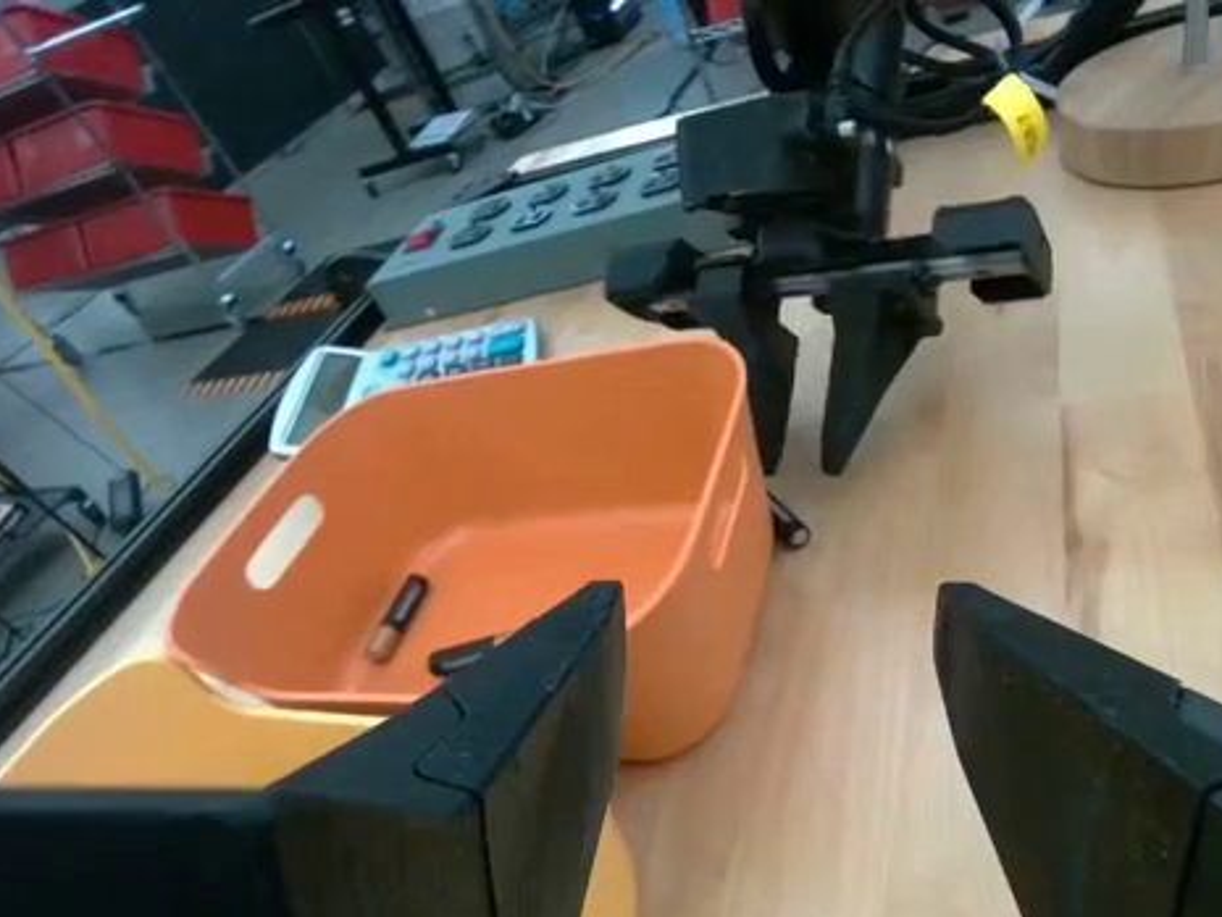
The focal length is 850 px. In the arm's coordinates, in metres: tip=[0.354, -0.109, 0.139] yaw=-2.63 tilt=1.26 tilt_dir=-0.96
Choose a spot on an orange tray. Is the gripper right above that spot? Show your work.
Orange tray: pixel (526, 482)
Where the gripper would land: below the picture
Gap right in the picture ≈ -0.144 m
Gap up in the picture ≈ 0.242 m
Picture right, in the arm's axes = (cos(yaw), sin(yaw)) = (cos(-2.63), sin(-2.63)) = (-0.872, -0.490)
Picture up, in the arm's axes = (-sin(yaw), cos(yaw)) = (0.490, -0.872)
Move = gap right × picture right + gap up × picture up = -0.144 × (-0.872, -0.490) + 0.242 × (0.490, -0.872) = (0.244, -0.140) m
Target = tip + move = (0.354, -0.109) + (0.244, -0.140) = (0.598, -0.249) m
Length of the move = √(0.244² + (-0.140)²) = 0.281 m
Lined up (within 0.02 m)? 0.281 ≥ 0.02, so no
